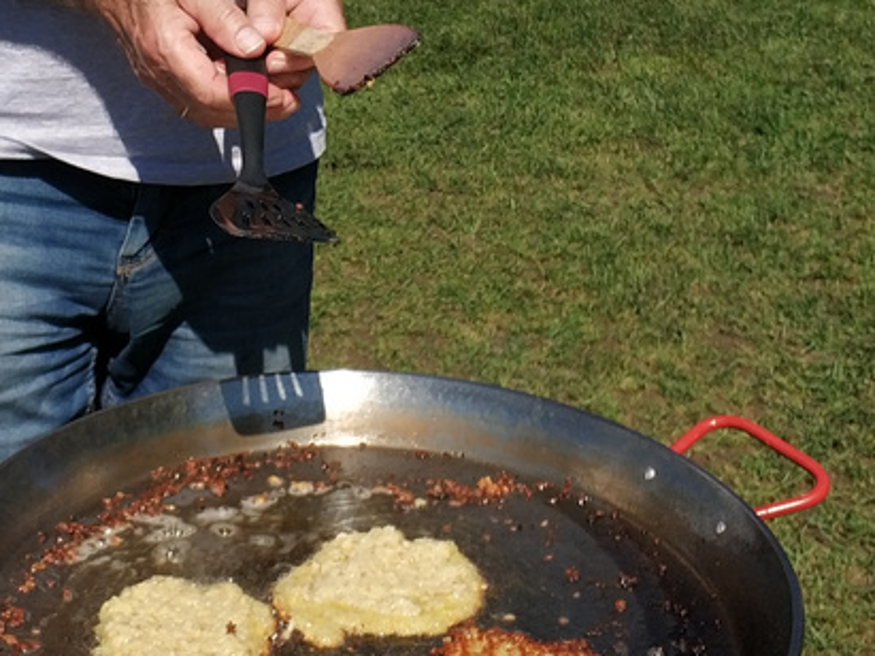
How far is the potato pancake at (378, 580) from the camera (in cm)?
176.0
